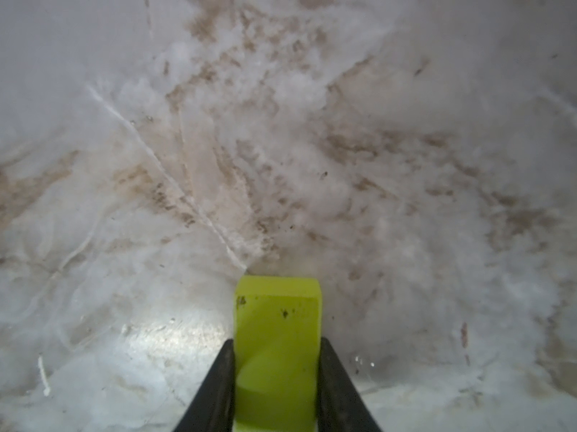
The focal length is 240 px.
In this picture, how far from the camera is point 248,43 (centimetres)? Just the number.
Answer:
8.4
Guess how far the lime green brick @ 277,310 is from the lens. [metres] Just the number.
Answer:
0.081
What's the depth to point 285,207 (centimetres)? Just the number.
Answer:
9.1
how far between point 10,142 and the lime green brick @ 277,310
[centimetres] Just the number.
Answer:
12.0
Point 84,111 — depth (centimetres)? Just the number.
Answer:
8.8
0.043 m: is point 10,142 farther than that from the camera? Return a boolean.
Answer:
True
